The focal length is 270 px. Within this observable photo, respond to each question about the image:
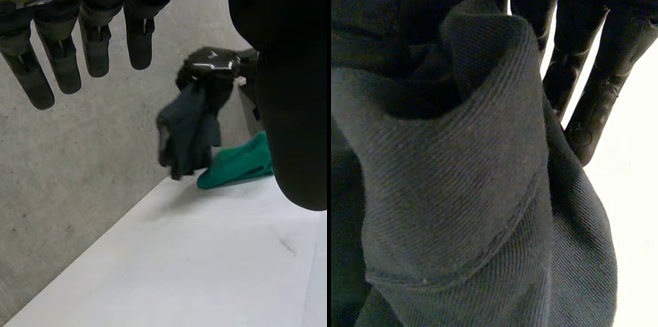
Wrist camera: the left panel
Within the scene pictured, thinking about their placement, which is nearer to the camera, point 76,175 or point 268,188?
point 268,188

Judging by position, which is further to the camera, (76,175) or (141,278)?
(76,175)

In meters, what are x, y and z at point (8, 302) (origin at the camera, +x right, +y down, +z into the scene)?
(-0.328, 0.294, 0.542)

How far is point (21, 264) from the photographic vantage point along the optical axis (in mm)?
575

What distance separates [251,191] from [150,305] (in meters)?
0.318

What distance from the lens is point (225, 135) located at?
1.436 m

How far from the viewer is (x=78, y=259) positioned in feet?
2.168

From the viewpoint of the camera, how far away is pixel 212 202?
2.023 feet

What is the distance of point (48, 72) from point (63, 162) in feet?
0.838

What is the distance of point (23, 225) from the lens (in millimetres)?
596

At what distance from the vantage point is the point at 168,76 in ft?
3.777

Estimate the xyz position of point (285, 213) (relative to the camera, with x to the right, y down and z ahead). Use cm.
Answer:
(20.3, 8.4, 45.5)

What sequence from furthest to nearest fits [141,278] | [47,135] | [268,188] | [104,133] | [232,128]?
[232,128] → [104,133] → [47,135] → [268,188] → [141,278]

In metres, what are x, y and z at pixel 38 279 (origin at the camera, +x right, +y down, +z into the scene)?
(-0.287, 0.269, 0.598)

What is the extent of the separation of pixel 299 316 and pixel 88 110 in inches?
28.06

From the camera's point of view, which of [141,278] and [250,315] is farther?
[141,278]

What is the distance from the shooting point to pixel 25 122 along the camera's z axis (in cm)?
64.7

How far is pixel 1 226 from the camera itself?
561 millimetres

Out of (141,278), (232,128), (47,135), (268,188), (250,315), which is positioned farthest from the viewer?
(232,128)

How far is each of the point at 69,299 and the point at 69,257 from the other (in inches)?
6.72

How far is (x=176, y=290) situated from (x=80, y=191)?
1.395 ft

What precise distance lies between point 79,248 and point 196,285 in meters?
0.408

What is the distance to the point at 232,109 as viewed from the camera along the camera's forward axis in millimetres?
1551
